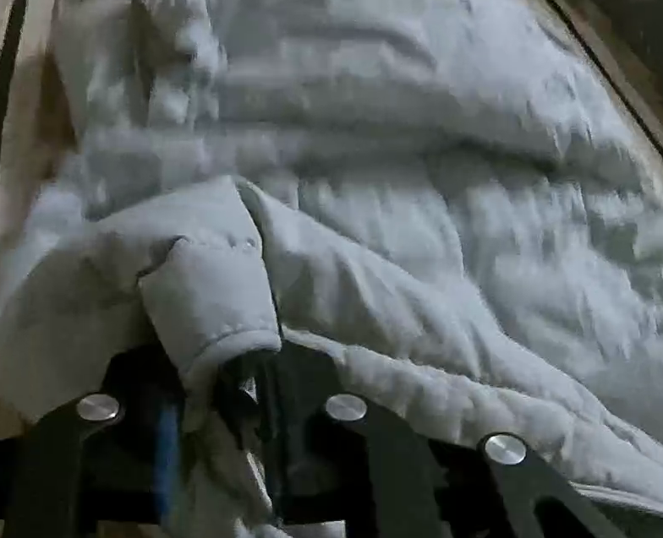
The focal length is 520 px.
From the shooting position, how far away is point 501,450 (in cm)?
7.7

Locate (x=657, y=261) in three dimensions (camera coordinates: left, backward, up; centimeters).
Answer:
(-28.6, -39.2, -0.7)

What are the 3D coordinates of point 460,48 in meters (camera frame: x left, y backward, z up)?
(-0.093, -0.327, 0.144)

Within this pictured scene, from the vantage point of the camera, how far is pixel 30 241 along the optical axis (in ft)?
0.757

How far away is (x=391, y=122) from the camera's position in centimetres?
31.8

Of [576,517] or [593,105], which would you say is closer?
[576,517]

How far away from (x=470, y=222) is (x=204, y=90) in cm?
19.2

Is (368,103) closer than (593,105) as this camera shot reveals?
Yes

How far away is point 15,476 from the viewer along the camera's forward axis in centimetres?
5.9

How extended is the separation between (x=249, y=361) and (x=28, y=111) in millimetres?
356

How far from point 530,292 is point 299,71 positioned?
0.201 m

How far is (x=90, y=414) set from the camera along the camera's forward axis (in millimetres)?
75

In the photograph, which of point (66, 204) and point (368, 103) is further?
point (368, 103)

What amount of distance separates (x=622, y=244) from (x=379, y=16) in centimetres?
28.6

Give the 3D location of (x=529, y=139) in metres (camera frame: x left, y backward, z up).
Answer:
(-0.150, -0.360, 0.088)

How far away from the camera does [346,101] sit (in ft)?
0.989

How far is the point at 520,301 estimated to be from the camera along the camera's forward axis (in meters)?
0.316

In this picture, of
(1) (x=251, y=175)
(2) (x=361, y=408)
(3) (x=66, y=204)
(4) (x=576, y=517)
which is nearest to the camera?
(4) (x=576, y=517)

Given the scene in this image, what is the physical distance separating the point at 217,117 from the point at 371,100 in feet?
0.306

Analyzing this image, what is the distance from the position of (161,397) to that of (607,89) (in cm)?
70.9

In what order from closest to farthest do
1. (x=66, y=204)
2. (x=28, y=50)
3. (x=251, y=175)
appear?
(x=66, y=204) < (x=251, y=175) < (x=28, y=50)

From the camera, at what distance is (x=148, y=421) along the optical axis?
0.078 metres

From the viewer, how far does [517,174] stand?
384 millimetres
